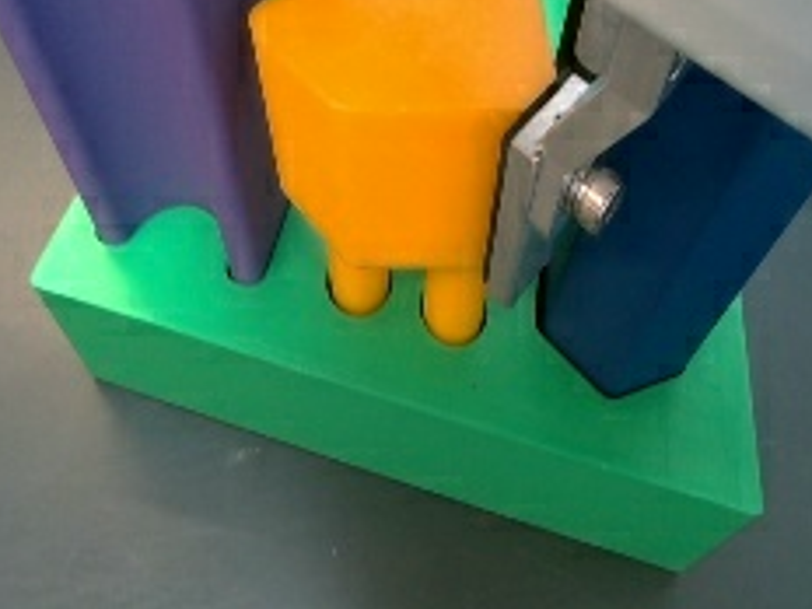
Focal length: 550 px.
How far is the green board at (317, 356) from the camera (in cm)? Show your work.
True span ≈ 22.6 cm
Edge pixels: (43, 298), (755, 449)
Apparent span = sqrt((755 - 43)^2 + (449 - 298)^2) = 728 px
Distance from the camera = focal length * true span / apparent span = 550 * 22.6 / 728 = 17.1 cm
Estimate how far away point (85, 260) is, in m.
0.18
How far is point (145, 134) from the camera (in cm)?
16.7
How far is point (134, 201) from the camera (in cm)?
18.0
